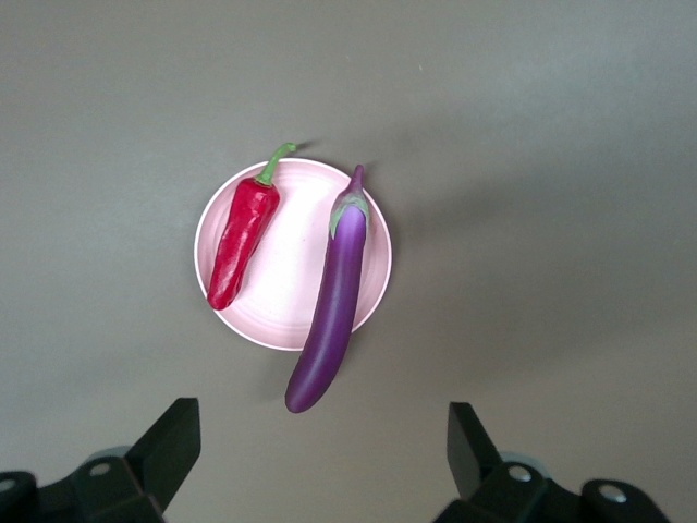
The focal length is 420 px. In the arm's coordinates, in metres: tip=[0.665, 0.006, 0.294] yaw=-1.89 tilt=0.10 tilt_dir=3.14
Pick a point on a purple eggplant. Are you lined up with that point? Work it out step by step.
Purple eggplant: pixel (322, 353)
Spot straight below the gripper: (333, 285)
Offset right in the picture ≈ -0.011 m
Offset up in the picture ≈ -0.066 m
Picture right, in the arm's axes = (cos(yaw), sin(yaw)) = (cos(-1.89), sin(-1.89)) = (-0.314, -0.949)
Picture up, in the arm's axes = (-sin(yaw), cos(yaw)) = (0.949, -0.314)
Move = offset right · picture right + offset up · picture up = -0.011 · (-0.314, -0.949) + (-0.066) · (0.949, -0.314) = (-0.059, 0.031) m
Target = tip + move = (0.665, 0.006) + (-0.059, 0.031) = (0.606, 0.037) m
Distance to move = √((-0.059)² + 0.031²) = 0.067 m
Lined up (within 0.02 m)? 0.067 ≥ 0.02, so no
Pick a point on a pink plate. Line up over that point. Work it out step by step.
Pink plate: pixel (272, 311)
Spot straight below the gripper: (333, 285)
Offset right in the picture ≈ -0.066 m
Offset up in the picture ≈ -0.039 m
Picture right, in the arm's axes = (cos(yaw), sin(yaw)) = (cos(-1.89), sin(-1.89)) = (-0.314, -0.949)
Picture up, in the arm's axes = (-sin(yaw), cos(yaw)) = (0.949, -0.314)
Move = offset right · picture right + offset up · picture up = -0.066 · (-0.314, -0.949) + (-0.039) · (0.949, -0.314) = (-0.016, 0.075) m
Target = tip + move = (0.665, 0.006) + (-0.016, 0.075) = (0.649, 0.081) m
Distance to move = √((-0.016)² + 0.075²) = 0.077 m
Lined up before moving (within 0.02 m)? 0.077 ≥ 0.02, so no
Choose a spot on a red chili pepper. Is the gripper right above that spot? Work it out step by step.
Red chili pepper: pixel (257, 198)
Spot straight below the gripper: (333, 285)
Offset right in the picture ≈ -0.069 m
Offset up in the picture ≈ 0.082 m
Picture right, in the arm's axes = (cos(yaw), sin(yaw)) = (cos(-1.89), sin(-1.89)) = (-0.314, -0.949)
Picture up, in the arm's axes = (-sin(yaw), cos(yaw)) = (0.949, -0.314)
Move = offset right · picture right + offset up · picture up = -0.069 · (-0.314, -0.949) + 0.082 · (0.949, -0.314) = (0.099, 0.040) m
Target = tip + move = (0.665, 0.006) + (0.099, 0.040) = (0.764, 0.046) m
Distance to move = √(0.099² + 0.040²) = 0.107 m
Lined up (within 0.02 m)? 0.107 ≥ 0.02, so no
